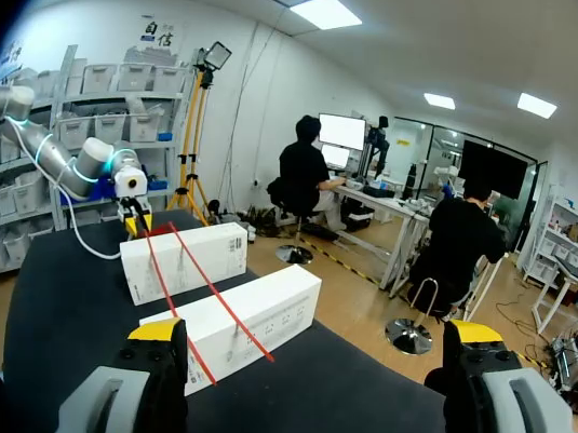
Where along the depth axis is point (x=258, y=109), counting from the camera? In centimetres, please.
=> 276.0 centimetres
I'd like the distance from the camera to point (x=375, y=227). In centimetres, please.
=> 350.6 centimetres
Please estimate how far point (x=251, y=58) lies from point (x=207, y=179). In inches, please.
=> 63.7 inches
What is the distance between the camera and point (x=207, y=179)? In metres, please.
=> 2.623 metres
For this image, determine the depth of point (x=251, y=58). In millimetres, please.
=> 2344 millimetres
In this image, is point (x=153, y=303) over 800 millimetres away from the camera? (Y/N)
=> N
